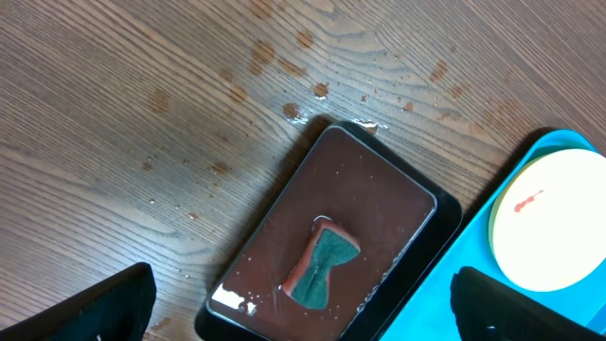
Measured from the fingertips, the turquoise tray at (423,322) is fifteen inches away.
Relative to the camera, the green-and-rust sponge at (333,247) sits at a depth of thirteen inches.
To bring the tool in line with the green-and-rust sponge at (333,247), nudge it right.
